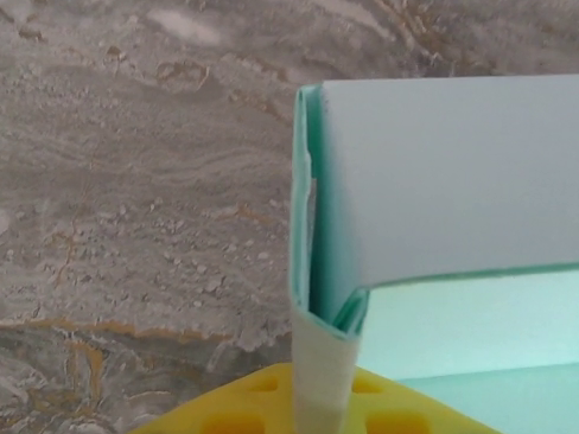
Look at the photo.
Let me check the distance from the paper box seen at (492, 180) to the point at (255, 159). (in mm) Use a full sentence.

The point at (255, 159) lies at a distance from the paper box seen at (492, 180) of about 149 mm.

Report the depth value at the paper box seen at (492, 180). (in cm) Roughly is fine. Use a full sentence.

The paper box seen at (492, 180) has a depth from the camera of 6 cm.

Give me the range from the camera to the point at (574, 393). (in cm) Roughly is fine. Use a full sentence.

The range from the camera to the point at (574, 393) is 14 cm.

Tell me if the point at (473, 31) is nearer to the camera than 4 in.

Nope

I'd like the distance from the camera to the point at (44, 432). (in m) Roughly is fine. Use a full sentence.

The point at (44, 432) has a depth from the camera of 0.16 m.

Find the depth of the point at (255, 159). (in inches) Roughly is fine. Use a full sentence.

Looking through the camera, the point at (255, 159) is about 8 in away.

